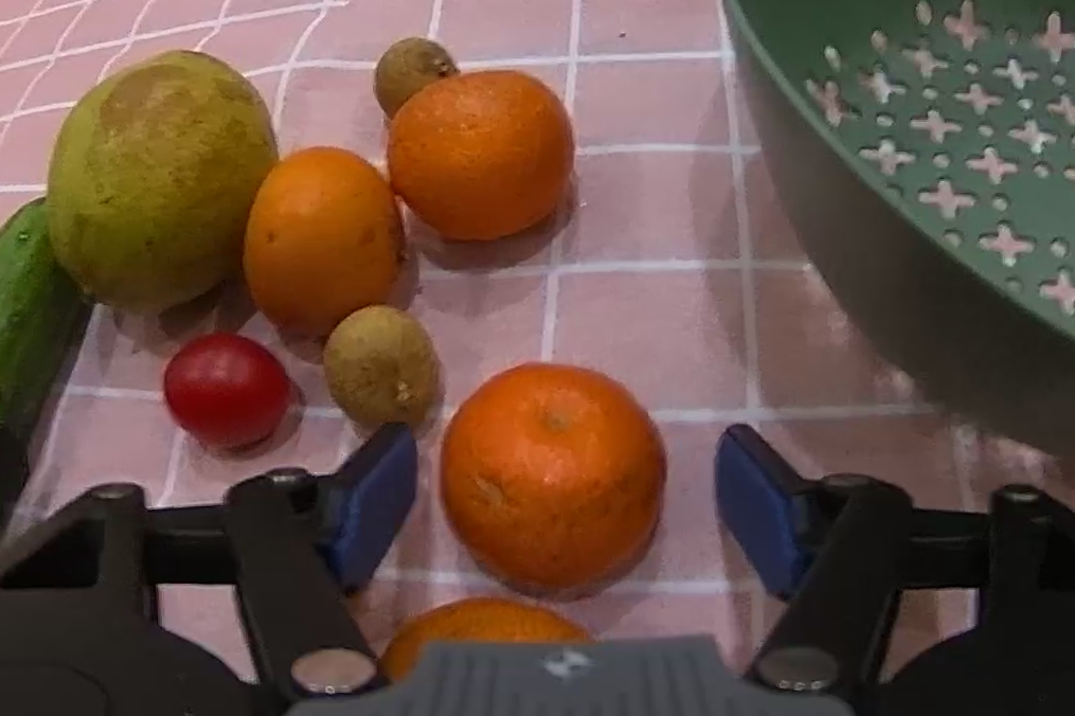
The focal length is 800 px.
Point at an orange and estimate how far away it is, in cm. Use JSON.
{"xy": [554, 465], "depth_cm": 13.3}
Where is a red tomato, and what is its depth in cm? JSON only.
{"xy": [230, 389], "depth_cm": 16.5}
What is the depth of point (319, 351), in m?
0.191
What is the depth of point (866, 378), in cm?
17.0
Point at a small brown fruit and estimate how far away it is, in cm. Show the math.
Position in the image: (395, 73)
Edges: (375, 92), (442, 46)
Span in pixels = √((442 − 375)² + (92 − 46)²) = 81 px
Physical span ≈ 2.3 cm
Depth = focal length × physical span / span in pixels = 800 × 2.3 / 81 = 22.7 cm
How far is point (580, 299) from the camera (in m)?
0.191
